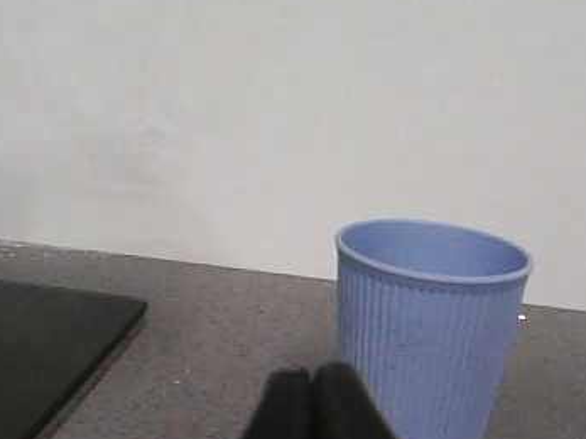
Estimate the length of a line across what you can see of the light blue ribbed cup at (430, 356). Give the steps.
Actual size ≈ 6.8 cm
Edges: (339, 334), (502, 375)
Size in the image = √((502 - 339)² + (375 - 334)²) = 168 px
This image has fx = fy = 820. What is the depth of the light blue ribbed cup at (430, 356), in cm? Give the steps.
Distance from the camera = focal length × actual size / size in the image = 820 × 6.8 / 168 = 33.2 cm
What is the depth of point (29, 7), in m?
0.59
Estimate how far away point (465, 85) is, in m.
0.58
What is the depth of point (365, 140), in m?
0.59
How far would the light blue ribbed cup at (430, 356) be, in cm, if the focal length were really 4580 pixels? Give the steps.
Distance from the camera = focal length × actual size / size in the image = 4580 × 6.8 / 168 = 185.4 cm
